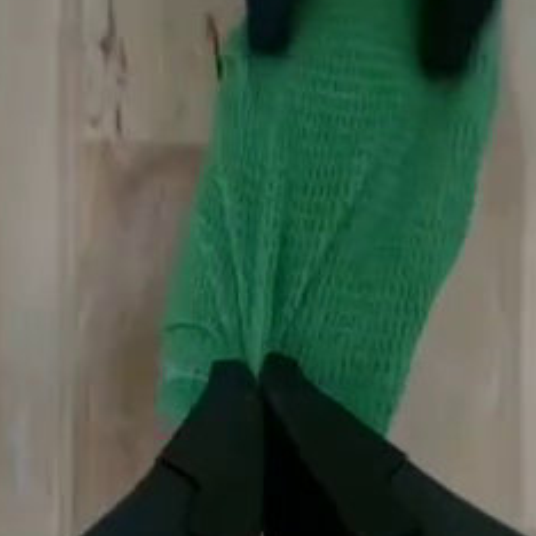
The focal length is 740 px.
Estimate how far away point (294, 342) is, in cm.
12.1
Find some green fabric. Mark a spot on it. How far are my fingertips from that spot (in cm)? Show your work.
Where the fingertips would meet: at (259, 406), depth ≈ 10.9 cm
Green fabric: at (335, 200), depth ≈ 12.9 cm
Forward = object depth − fingertip depth = 12.9 − 10.9 = 2.0 cm
Right of the fingertips ≈ 1.5 cm
Down from the fingertips ≈ -3.2 cm
Distance = √(forward² + right² + down²) = √(2.0² + 1.5² + (-3.2)²) = 4.1 cm
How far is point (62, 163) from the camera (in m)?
0.145
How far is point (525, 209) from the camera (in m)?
0.154
